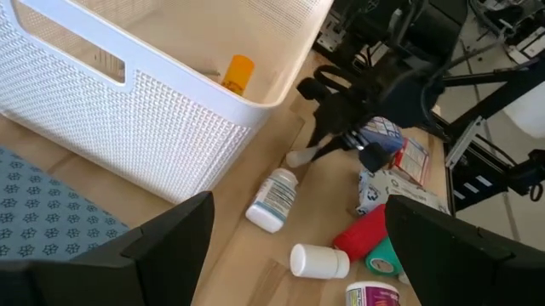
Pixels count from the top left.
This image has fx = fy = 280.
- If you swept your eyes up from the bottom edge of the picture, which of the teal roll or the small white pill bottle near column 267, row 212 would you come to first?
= the teal roll
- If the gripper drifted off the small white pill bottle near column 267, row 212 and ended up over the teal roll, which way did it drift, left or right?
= right
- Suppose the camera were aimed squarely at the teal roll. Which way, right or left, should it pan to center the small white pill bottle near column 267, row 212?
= left
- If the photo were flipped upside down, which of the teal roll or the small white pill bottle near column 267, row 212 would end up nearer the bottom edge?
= the small white pill bottle
